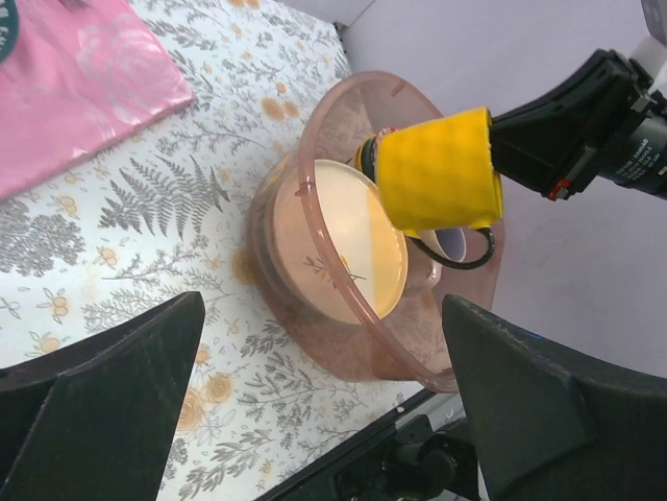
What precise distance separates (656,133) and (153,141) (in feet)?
1.519

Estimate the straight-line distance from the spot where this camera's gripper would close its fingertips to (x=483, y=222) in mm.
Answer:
202

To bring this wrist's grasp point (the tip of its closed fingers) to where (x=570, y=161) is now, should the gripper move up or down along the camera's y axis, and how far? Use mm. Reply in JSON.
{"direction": "up", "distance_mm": 88}

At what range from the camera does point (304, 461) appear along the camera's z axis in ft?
1.485

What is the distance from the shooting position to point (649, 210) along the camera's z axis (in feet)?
1.790

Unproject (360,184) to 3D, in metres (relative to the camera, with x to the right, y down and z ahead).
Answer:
(0.046, -0.093, 0.545)

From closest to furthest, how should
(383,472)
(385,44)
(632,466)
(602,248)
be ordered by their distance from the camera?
(632,466) < (383,472) < (602,248) < (385,44)

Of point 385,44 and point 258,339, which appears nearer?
point 258,339

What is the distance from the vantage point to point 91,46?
43.7 centimetres

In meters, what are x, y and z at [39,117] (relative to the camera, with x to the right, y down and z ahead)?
(-0.263, -0.126, 0.371)

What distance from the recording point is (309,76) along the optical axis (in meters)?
0.705

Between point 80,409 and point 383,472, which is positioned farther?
point 383,472

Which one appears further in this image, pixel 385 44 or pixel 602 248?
pixel 385 44

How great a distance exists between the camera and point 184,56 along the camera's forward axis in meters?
0.532

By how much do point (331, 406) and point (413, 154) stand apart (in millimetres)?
333

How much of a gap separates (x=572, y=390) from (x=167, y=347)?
0.326ft

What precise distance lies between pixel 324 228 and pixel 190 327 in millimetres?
233

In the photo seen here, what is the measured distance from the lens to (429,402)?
633 millimetres

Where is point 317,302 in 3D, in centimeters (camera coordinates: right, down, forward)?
(-0.9, 5.1, 44.2)

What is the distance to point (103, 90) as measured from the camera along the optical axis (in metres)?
0.421

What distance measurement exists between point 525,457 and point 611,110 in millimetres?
284

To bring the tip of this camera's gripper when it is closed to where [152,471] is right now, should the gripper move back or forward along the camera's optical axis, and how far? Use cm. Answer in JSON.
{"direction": "back", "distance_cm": 4.2}

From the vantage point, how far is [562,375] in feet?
0.251

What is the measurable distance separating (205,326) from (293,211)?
0.509ft

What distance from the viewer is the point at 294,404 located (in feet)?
1.536

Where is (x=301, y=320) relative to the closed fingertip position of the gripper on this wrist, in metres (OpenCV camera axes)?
(-0.027, 0.063, 0.348)

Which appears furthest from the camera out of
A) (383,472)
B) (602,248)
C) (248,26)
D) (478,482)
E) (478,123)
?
(248,26)
